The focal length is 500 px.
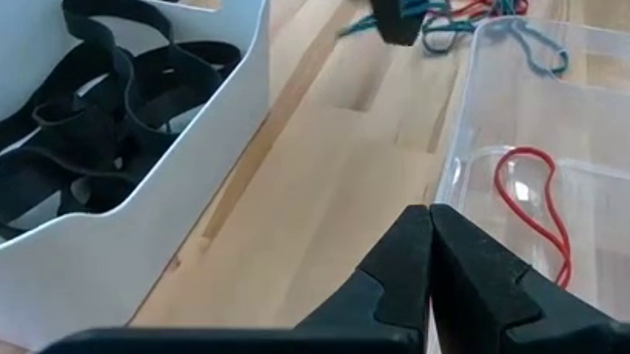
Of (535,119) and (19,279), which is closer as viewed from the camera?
(19,279)

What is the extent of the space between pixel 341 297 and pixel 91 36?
281mm

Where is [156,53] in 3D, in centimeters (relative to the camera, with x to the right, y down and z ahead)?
(-8.9, -7.1, 29.5)

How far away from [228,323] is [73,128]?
0.11 m

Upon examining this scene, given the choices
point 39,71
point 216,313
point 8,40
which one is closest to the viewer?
point 216,313

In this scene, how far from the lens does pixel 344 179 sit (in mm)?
270

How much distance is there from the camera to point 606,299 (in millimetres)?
210

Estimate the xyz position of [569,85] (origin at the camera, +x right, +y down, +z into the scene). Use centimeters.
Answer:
(17.1, -6.1, 31.3)

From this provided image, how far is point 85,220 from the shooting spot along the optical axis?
17.3 cm

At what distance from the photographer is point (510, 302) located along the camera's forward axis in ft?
0.20

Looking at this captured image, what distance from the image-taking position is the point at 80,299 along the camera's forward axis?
0.19 m

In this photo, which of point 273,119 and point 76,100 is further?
point 273,119

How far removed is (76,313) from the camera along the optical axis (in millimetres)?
195

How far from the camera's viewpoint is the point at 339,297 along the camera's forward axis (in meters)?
0.07

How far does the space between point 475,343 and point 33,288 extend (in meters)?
0.15

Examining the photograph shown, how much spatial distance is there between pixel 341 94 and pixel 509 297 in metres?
0.27

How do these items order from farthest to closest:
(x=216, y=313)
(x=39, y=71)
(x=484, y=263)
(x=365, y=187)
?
(x=39, y=71)
(x=365, y=187)
(x=216, y=313)
(x=484, y=263)

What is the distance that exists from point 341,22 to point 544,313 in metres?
0.35

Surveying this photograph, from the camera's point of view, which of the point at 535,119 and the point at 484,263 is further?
the point at 535,119

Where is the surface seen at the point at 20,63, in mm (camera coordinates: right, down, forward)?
(-160, -63, 295)

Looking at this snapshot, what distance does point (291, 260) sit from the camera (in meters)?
0.24

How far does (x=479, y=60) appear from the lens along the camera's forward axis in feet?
1.11

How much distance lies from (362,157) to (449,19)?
16.7 centimetres
